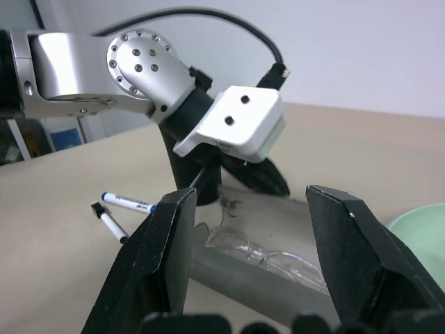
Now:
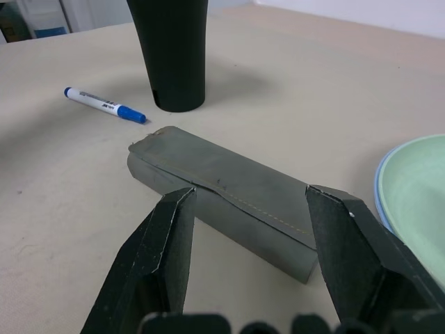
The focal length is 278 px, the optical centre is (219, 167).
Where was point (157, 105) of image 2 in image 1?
hidden
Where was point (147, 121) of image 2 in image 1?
hidden
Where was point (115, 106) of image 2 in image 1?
[148, 206]
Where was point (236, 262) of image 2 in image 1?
out of view
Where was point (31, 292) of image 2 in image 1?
out of view
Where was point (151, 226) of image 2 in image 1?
on the gripper
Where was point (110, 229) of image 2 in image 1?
out of view
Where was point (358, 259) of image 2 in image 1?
on the gripper
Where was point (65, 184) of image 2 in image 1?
hidden
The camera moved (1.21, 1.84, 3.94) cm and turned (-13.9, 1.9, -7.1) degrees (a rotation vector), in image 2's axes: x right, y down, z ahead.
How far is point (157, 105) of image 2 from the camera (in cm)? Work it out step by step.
Match in image 1: hidden, so can't triangulate
Depth by eye ≈ 29.9 cm
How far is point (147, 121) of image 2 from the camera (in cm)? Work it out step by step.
Match in image 1: hidden, so can't triangulate
Depth by eye ≈ 28.2 cm
